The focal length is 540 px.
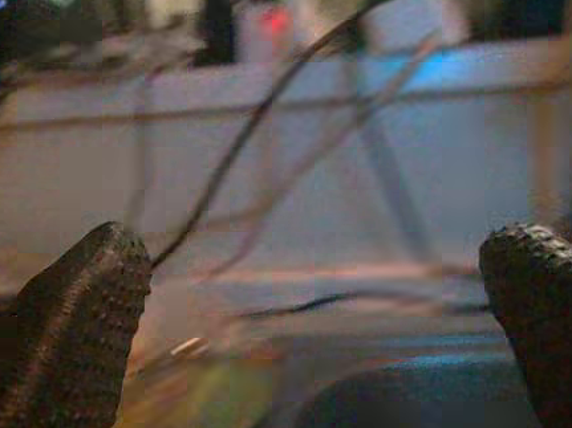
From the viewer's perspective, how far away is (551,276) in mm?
82

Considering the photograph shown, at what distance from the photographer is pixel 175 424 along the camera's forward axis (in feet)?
1.112

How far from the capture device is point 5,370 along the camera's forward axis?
6.1cm

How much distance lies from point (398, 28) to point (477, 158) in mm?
131

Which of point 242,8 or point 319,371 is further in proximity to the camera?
point 242,8

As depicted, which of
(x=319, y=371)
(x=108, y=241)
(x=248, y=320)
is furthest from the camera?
(x=248, y=320)

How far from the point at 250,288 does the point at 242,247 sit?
0.041 meters

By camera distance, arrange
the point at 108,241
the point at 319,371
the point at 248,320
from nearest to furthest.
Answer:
1. the point at 108,241
2. the point at 319,371
3. the point at 248,320

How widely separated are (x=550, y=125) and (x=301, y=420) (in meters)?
0.314

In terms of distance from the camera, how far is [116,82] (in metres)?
0.487

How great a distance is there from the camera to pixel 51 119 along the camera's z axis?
50.8 centimetres

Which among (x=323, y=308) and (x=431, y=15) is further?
(x=323, y=308)

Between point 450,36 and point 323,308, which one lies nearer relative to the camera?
point 450,36

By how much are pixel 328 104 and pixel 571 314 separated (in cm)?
40.4

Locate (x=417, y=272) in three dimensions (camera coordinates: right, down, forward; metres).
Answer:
(0.121, 0.054, 0.497)

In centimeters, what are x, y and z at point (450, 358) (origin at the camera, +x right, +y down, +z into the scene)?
(12.9, 11.4, 42.6)

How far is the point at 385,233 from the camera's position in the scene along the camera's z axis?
49.5cm

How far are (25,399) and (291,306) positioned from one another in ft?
1.500

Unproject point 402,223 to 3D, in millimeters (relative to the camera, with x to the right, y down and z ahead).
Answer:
(105, 9, 490)

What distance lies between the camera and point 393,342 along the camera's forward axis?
45.0 cm

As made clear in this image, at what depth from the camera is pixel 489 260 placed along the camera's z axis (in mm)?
102

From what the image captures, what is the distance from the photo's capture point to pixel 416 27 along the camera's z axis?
0.427 meters

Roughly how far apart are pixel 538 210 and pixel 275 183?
0.761ft
